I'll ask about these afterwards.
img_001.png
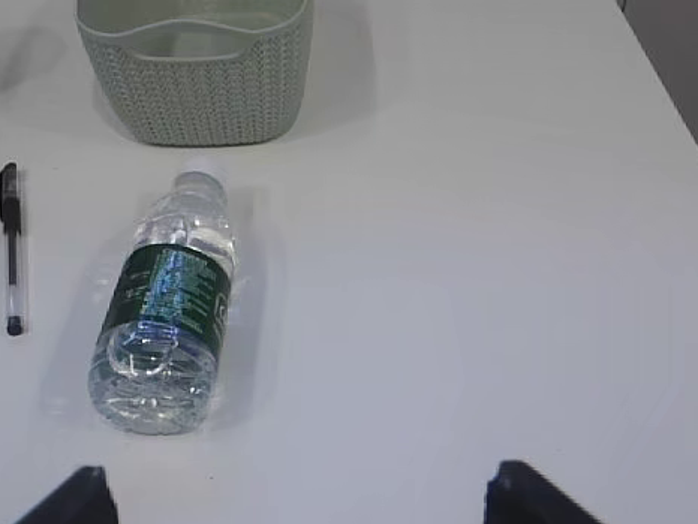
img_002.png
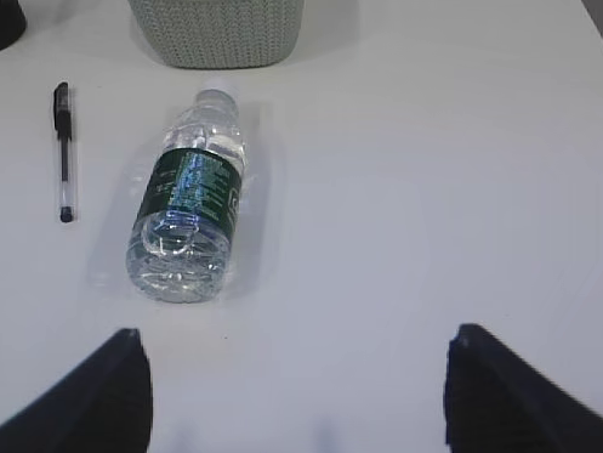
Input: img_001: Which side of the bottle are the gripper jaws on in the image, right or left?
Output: right
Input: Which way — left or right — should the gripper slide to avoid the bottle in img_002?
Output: right
